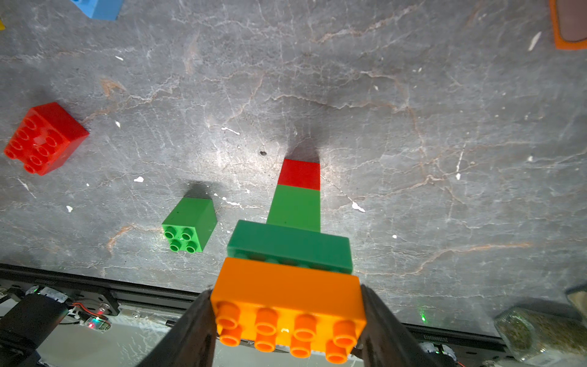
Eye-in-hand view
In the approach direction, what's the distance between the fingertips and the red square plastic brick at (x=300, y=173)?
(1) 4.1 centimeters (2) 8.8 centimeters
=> (2)
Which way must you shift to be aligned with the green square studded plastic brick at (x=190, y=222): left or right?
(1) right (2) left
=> (2)
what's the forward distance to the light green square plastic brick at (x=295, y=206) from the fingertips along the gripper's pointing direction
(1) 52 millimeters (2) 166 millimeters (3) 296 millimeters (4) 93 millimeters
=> (1)
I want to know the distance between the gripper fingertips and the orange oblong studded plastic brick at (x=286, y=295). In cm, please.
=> 1.2 centimeters
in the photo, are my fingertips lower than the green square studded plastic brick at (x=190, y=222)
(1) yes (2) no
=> (1)
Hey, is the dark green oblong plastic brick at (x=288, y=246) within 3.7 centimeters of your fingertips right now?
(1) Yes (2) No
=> (1)
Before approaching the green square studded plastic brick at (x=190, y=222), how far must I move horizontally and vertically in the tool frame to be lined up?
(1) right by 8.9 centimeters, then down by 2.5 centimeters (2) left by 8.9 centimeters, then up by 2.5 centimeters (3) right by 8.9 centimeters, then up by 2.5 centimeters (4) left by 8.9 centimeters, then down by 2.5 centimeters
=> (4)
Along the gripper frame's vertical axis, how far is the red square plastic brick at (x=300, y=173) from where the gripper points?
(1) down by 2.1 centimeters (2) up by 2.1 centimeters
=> (2)
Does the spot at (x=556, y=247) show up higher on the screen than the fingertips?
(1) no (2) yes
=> (2)
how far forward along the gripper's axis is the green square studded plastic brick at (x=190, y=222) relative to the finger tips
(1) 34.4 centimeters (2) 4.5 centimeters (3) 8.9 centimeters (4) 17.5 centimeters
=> (3)
